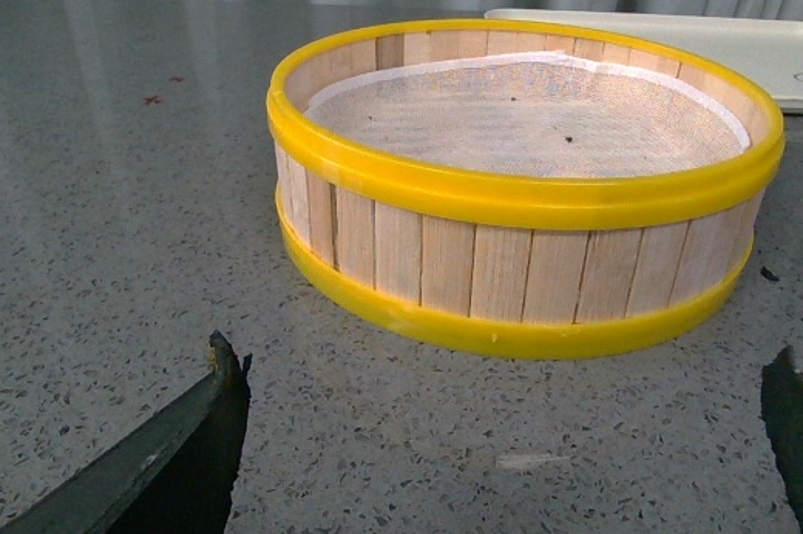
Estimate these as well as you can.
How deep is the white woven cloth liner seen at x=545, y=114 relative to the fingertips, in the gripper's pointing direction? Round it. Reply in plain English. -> Counting only the direction the gripper points, the white woven cloth liner seen at x=545, y=114 is ahead of the jaw tips by 25cm.
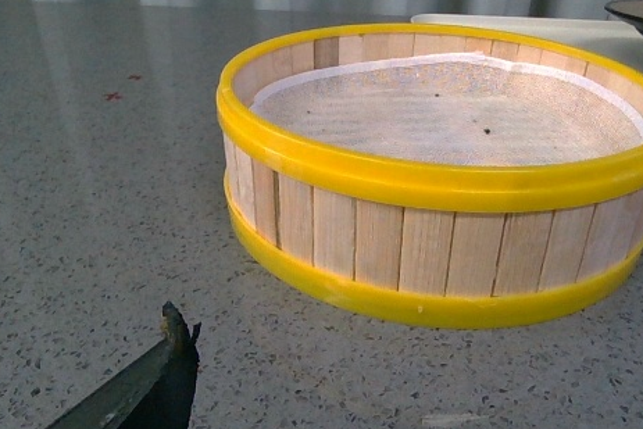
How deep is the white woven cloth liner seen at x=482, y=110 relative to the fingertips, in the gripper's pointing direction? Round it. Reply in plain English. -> Counting only the direction the gripper points, the white woven cloth liner seen at x=482, y=110 is ahead of the jaw tips by 25cm.
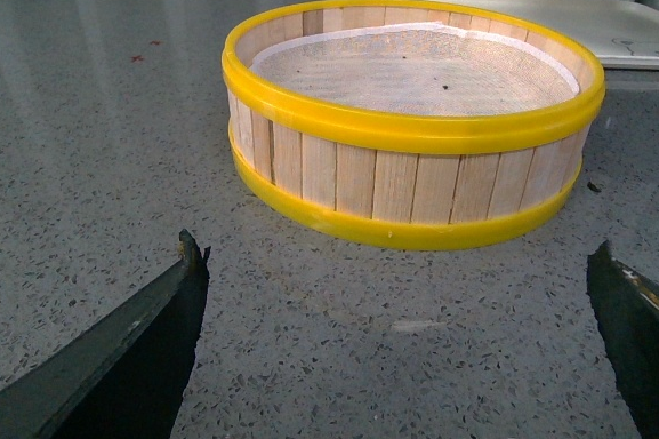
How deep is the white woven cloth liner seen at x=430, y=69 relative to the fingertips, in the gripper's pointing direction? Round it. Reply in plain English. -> Counting only the direction the gripper points, the white woven cloth liner seen at x=430, y=69 is ahead of the jaw tips by 26cm.
